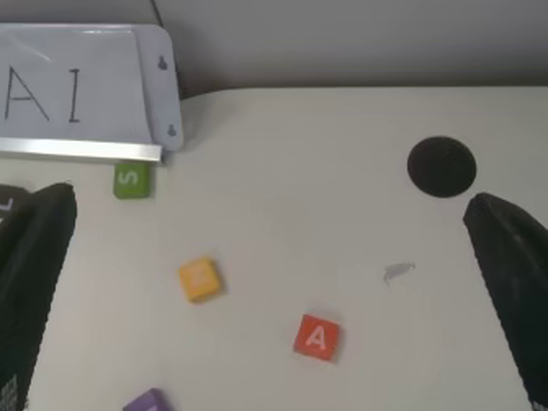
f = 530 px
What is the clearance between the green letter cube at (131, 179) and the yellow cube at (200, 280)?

0.077 m

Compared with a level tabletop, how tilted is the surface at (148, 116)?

64 degrees

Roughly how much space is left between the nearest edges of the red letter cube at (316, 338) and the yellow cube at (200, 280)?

0.072 m

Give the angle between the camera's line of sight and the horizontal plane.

70 degrees

